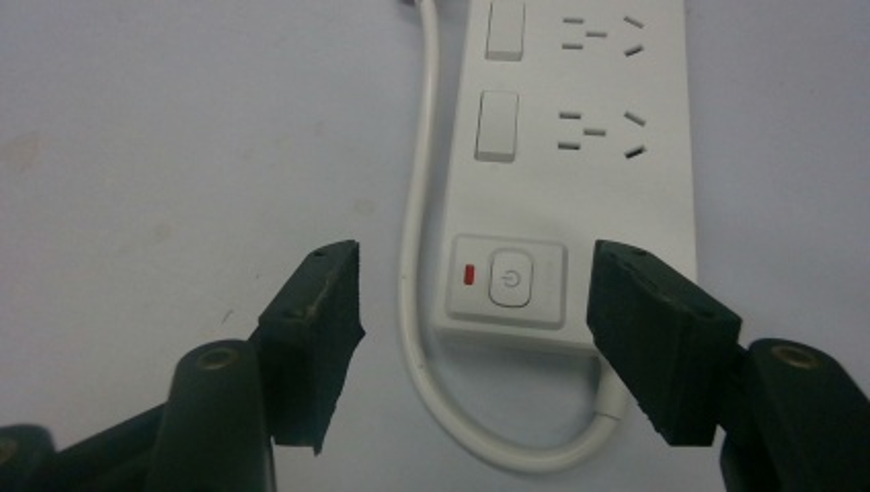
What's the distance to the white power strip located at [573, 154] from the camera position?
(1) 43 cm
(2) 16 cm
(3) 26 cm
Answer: 2
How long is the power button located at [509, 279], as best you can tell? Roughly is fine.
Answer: 2 cm
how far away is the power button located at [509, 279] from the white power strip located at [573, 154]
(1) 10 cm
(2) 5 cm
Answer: 2
